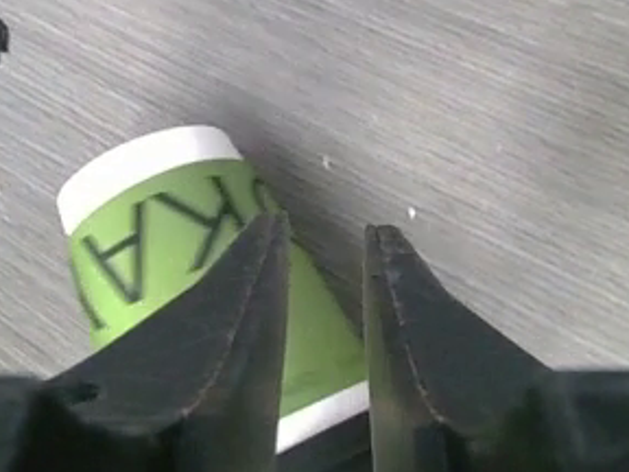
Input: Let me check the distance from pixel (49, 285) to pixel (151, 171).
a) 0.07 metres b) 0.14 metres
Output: b) 0.14 metres
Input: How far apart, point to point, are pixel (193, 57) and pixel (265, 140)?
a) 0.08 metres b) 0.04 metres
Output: b) 0.04 metres
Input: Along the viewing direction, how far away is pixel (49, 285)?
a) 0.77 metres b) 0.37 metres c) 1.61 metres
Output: b) 0.37 metres
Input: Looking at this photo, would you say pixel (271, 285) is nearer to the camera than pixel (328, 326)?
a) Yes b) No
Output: a) Yes
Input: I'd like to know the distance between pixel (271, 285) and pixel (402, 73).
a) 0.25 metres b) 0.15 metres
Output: b) 0.15 metres
